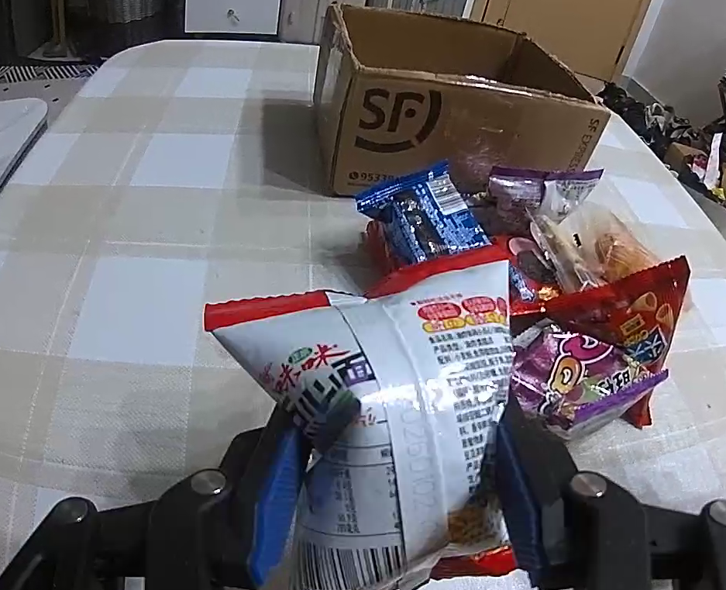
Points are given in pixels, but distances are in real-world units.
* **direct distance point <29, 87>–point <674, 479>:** 2.184 m
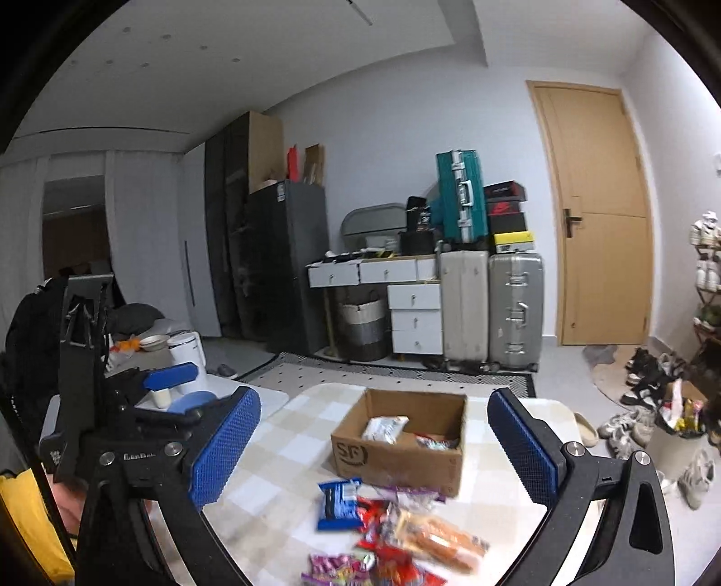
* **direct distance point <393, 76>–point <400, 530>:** 3.146 m
